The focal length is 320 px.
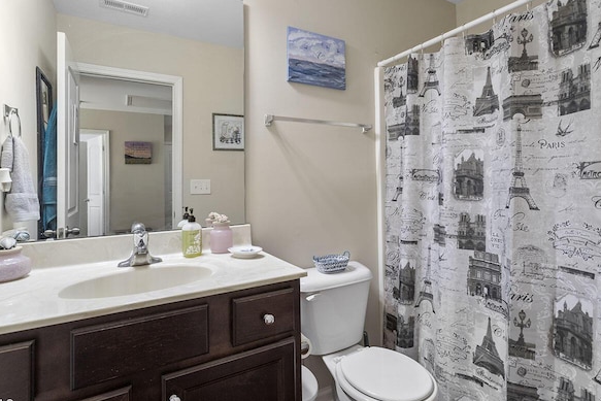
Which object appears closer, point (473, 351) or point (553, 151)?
point (553, 151)

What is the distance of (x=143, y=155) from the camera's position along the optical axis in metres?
1.36

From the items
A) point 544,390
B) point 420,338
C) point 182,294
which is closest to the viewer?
point 182,294

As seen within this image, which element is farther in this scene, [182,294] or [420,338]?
[420,338]

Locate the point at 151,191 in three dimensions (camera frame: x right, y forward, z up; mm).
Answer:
(-629, 1370, 39)

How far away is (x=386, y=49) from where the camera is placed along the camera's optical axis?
6.43 feet

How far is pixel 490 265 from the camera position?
1377 mm

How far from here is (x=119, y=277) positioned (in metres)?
1.12

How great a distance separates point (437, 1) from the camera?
217 centimetres

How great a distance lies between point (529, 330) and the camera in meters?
1.25

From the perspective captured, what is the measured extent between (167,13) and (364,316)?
1.68 metres

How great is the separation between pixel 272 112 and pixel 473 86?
3.13ft

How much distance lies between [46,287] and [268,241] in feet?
2.87

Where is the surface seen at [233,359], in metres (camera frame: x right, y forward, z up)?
(-0.20, 0.95, -0.47)

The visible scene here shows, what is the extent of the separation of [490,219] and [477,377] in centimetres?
72

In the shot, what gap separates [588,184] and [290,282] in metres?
1.11

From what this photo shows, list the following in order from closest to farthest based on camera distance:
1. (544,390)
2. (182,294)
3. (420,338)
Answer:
(182,294), (544,390), (420,338)

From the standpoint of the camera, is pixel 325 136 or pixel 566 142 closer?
pixel 566 142

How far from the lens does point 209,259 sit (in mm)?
1293

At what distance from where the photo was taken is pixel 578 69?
1.14 meters

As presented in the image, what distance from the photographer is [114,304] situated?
0.80 m

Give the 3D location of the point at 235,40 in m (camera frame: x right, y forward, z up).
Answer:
(-0.30, 1.52, 0.75)

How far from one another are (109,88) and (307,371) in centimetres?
144
